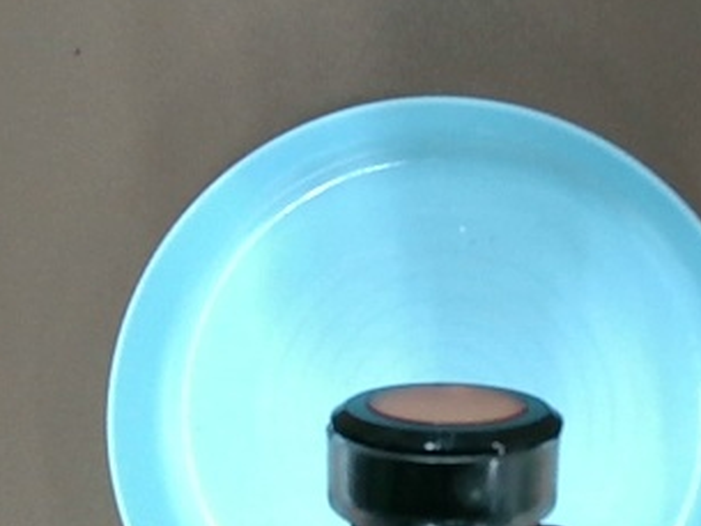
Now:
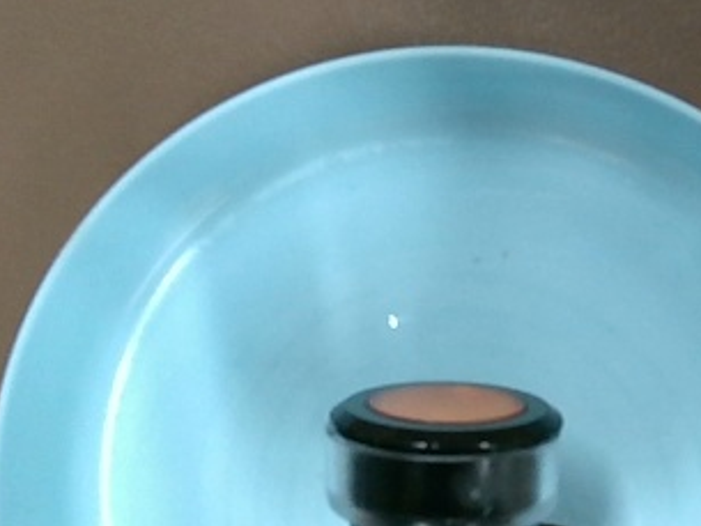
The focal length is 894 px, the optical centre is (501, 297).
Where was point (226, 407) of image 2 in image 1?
[279, 345]
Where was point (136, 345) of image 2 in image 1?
[220, 293]
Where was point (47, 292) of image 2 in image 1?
[170, 248]
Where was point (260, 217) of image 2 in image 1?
[325, 213]
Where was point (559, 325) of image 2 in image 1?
[523, 311]
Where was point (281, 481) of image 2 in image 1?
[313, 401]
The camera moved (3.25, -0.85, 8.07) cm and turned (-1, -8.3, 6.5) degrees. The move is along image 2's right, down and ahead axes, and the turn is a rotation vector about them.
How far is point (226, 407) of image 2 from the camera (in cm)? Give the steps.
Match in image 1: (279, 345)
Lens distortion: small
Without the rotation = (279, 345) rotated by (1, 8.3, -6.5) degrees = (418, 345)
Shift in x = 418 - 226 = 192 px
Pixels from centre = 418 - 501 = -83 px
Depth = (focal length * move right - pixels from centre * move ahead) / shift = (894 * 3.25 - (-83) * 8.07) / 192 = (2905.5 - (-669.81)) / 192 = 3575.31 / 192 = 18.6 cm
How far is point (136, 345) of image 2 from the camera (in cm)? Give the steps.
Match in image 1: (220, 293)
Lens distortion: small
Without the rotation = (220, 293) rotated by (1, 8.3, -6.5) degrees = (357, 301)
Shift in x = 357 - 136 = 221 px
Pixels from centre = 357 - 501 = -144 px
Depth = (focal length * move right - pixels from centre * move ahead) / shift = (894 * 3.25 - (-144) * 8.07) / 221 = (2905.5 - (-1162.08)) / 221 = 4067.58 / 221 = 18.4 cm
